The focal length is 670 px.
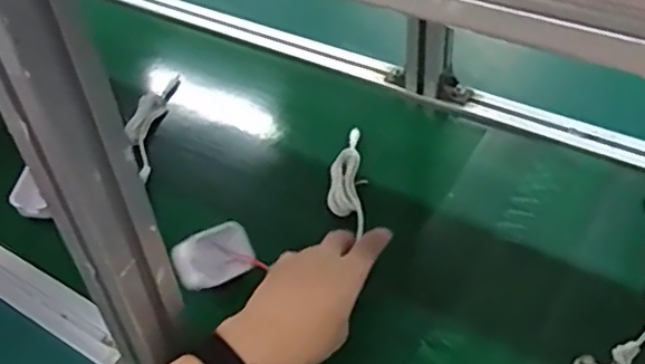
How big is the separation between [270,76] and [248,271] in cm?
33.0

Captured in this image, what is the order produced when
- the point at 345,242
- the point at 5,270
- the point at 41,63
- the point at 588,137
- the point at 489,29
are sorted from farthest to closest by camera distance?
the point at 588,137 > the point at 5,270 > the point at 345,242 > the point at 41,63 > the point at 489,29

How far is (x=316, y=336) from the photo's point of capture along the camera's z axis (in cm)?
47.1

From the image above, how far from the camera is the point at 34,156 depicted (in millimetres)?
350

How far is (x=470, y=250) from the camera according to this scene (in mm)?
588

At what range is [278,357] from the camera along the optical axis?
1.479ft

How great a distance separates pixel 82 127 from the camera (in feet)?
1.080

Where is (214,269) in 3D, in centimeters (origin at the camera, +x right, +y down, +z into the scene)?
(-9.1, 7.4, 57.0)

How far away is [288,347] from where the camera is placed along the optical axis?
45.9 cm

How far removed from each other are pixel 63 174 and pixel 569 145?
1.750ft

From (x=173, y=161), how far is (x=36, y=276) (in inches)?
7.28

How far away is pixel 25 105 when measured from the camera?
30.7 cm

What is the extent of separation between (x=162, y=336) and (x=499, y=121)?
458mm

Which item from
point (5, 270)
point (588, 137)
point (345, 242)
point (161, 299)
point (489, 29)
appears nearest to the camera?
point (489, 29)

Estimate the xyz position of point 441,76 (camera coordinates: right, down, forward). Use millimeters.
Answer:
(134, -119, 758)

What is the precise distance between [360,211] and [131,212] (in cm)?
30.7

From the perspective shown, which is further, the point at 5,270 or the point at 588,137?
the point at 588,137

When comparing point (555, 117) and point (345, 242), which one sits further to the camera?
point (555, 117)

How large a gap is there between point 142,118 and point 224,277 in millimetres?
272

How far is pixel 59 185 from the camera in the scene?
14.12 inches

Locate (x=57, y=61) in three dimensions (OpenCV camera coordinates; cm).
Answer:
(-11.9, -5.4, 30.2)

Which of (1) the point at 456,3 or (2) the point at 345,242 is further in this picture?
(2) the point at 345,242

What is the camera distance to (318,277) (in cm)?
50.4
